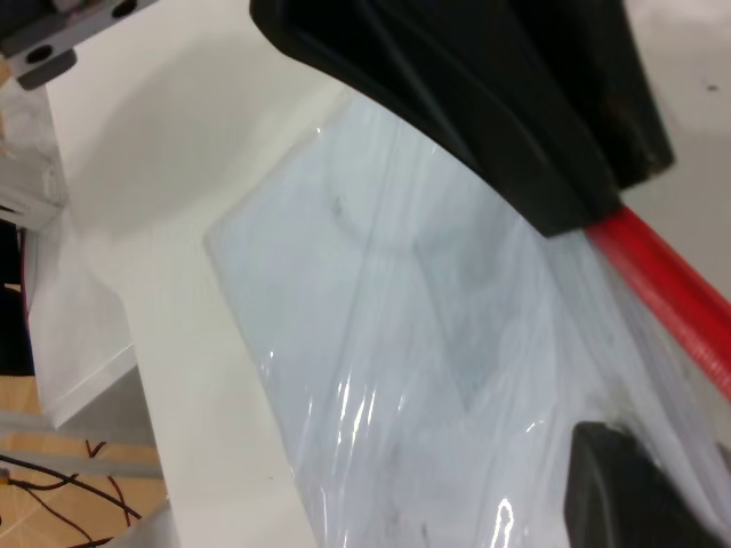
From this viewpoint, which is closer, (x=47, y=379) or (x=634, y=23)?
(x=634, y=23)

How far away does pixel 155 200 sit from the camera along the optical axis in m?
0.439

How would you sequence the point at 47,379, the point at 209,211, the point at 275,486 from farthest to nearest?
1. the point at 47,379
2. the point at 209,211
3. the point at 275,486

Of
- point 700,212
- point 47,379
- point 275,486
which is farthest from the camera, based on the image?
point 47,379

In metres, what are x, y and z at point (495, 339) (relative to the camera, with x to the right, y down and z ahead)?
(0.053, 0.023, 0.272)

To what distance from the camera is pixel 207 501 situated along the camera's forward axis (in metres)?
0.351

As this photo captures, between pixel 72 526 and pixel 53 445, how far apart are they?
1.525 ft

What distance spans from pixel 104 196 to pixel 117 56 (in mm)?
111

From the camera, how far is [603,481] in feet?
0.327

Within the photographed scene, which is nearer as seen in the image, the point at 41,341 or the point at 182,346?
the point at 182,346

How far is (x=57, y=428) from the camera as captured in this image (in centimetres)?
100.9

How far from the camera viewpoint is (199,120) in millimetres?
433

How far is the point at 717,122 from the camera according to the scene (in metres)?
0.254

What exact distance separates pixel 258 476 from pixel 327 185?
14.8 cm

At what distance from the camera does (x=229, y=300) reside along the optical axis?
1.242ft

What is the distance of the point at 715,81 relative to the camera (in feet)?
0.847

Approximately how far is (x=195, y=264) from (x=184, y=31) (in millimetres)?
171

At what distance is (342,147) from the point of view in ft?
1.157

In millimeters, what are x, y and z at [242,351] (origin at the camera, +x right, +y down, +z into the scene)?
(-61, 37, 363)

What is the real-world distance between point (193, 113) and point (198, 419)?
19.2 cm

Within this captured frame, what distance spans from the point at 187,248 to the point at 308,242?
9.8cm

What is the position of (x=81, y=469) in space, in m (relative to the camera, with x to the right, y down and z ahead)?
(-0.416, 0.285, 1.051)

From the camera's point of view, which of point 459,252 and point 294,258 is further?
point 294,258
